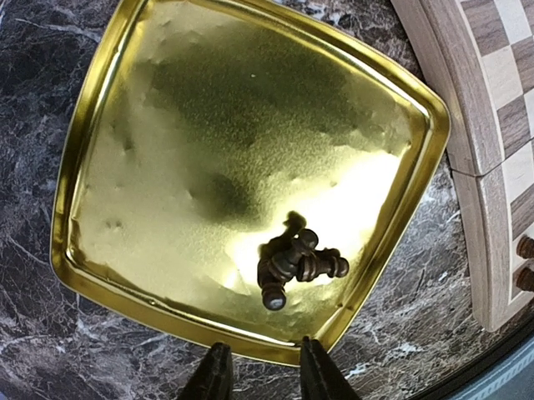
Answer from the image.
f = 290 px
Before approaching the gold tray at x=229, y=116, the arm must first move 17 mm left and 71 mm up.
The z-distance from the camera to the gold tray is 129 mm.
